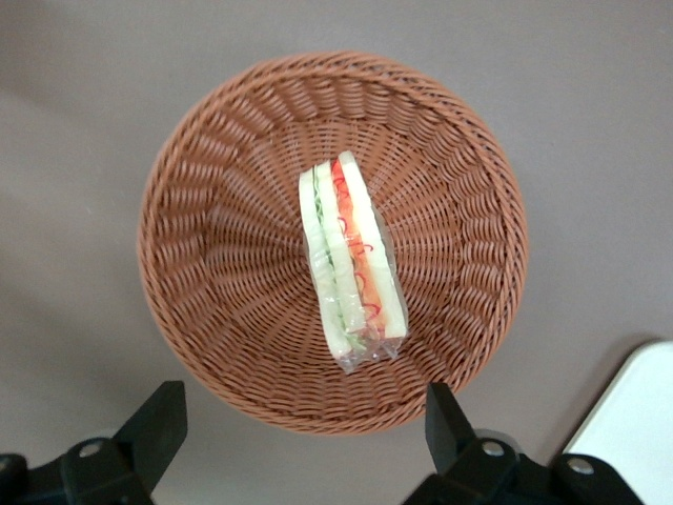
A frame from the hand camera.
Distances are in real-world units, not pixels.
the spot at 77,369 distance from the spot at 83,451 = 35 centimeters
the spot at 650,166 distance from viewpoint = 34 centimeters
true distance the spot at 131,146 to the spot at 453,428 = 35 centimeters
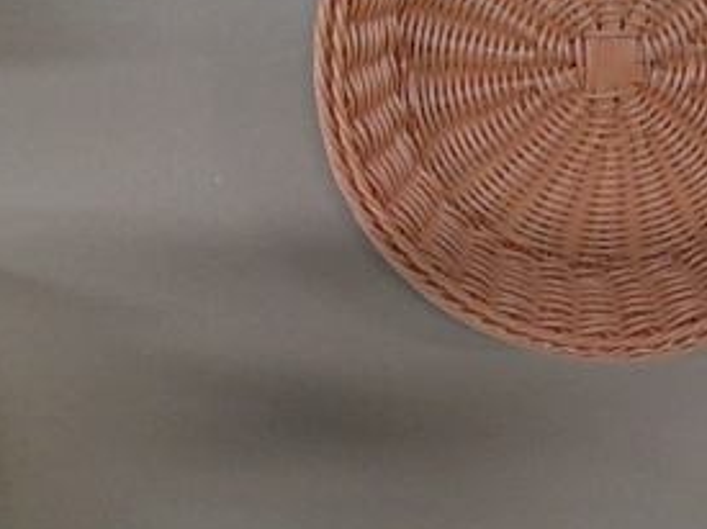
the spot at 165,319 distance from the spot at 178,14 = 17 centimeters
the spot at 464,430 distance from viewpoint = 59 centimeters
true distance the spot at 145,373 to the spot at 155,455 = 5 centimeters
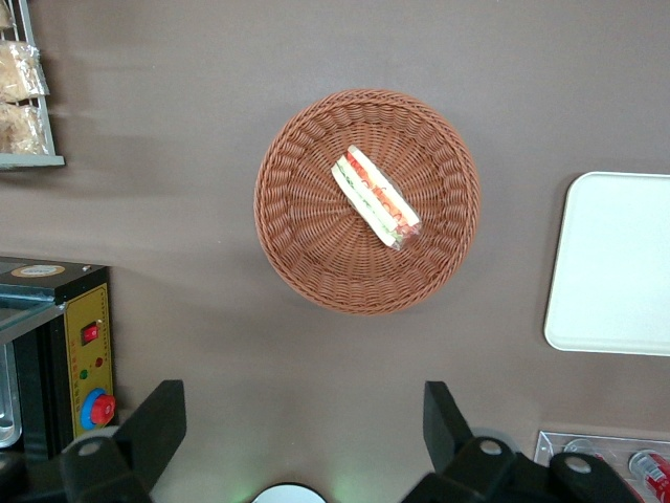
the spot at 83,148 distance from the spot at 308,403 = 52 centimeters
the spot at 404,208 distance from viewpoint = 47 centimeters
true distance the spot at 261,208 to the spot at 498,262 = 35 centimeters
